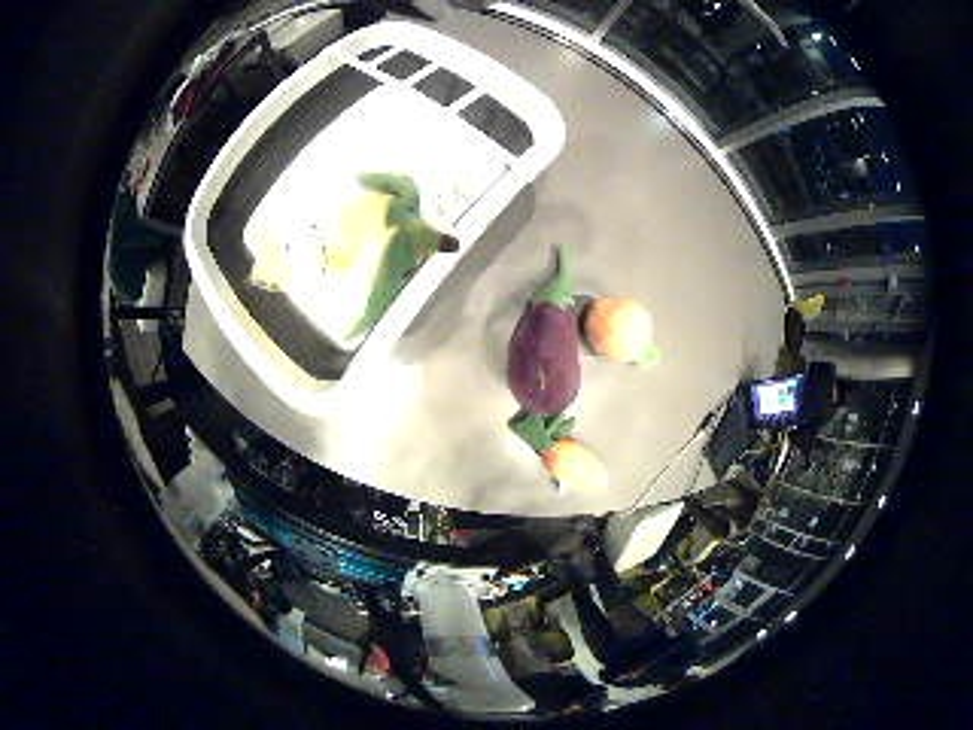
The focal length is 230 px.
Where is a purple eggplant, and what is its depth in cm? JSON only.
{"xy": [545, 351], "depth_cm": 23.6}
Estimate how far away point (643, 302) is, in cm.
37.6
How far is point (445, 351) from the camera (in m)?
0.281
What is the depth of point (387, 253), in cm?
15.2
